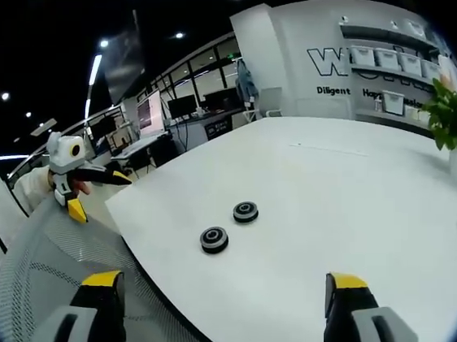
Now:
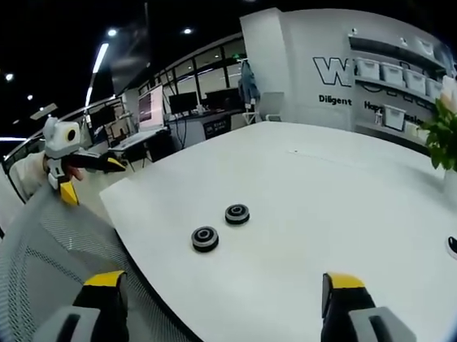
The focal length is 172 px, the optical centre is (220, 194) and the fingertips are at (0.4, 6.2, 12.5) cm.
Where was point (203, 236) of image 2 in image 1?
[212, 237]
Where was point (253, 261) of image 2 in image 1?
[264, 259]
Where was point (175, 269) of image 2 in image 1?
[185, 273]
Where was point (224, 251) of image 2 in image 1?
[234, 251]
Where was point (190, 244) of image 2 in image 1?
[199, 246]
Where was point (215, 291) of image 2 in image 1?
[227, 293]
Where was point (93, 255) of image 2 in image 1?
[103, 265]
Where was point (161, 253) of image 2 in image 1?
[170, 257]
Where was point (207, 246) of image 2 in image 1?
[216, 247]
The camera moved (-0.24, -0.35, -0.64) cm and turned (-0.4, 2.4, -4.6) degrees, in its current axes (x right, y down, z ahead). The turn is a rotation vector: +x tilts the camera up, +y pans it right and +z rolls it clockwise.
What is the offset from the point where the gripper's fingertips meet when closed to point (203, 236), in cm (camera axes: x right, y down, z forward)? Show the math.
In image 1: (212, 237)
Lens distortion: small
Corrected for the turn = (212, 237) rotated by (0.4, -2.4, 4.6) degrees = (201, 235)
Parallax in x = 201 - 203 = -2 px, too small to triangulate
Depth by eye ≈ 26.1 cm
Right of the camera ≈ -2.6 cm
Down from the camera ≈ 6.6 cm
From the fingertips = (right, down, depth) - fingertips = (-2.6, 6.6, 26.1) - (0.4, 6.2, 12.5) = (-3.0, 0.4, 13.6) cm
Is that point where the fingertips would close? no
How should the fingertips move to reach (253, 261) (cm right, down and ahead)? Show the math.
In image 1: (264, 259)
Lens distortion: small
Corrected for the turn = (264, 259) rotated by (0.4, -2.4, 4.6) degrees = (251, 260)
Parallax in x = 251 - 253 = -2 px, too small to triangulate
Depth by eye ≈ 22.9 cm
Right of the camera ≈ 4.6 cm
Down from the camera ≈ 9.6 cm
From the fingertips = (right, down, depth) - fingertips = (4.6, 9.6, 22.9) - (0.4, 6.2, 12.5) = (4.2, 3.4, 10.4) cm
Is that point where the fingertips would close? no
